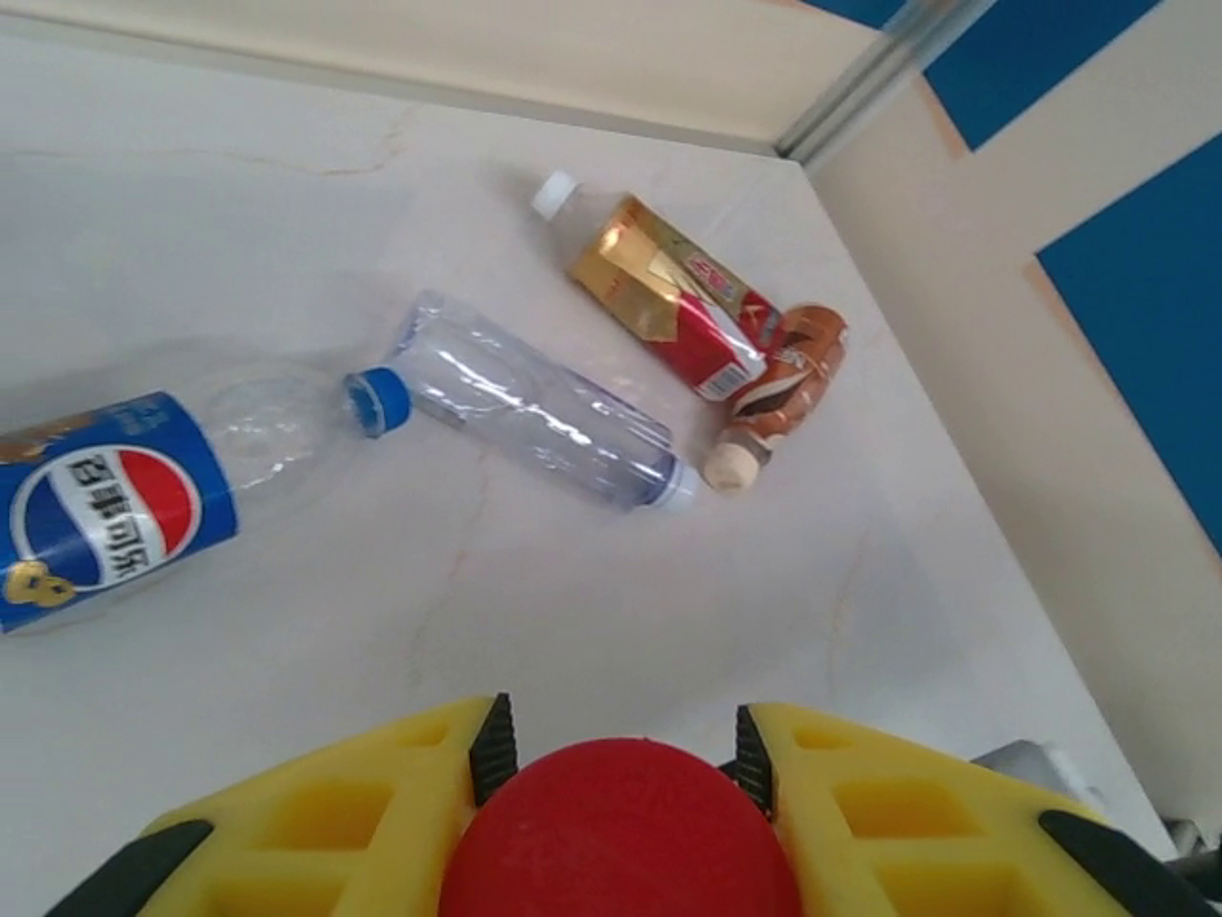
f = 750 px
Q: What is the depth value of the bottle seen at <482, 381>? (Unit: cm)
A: 36.9 cm
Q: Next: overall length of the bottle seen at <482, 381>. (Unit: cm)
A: 17.7 cm
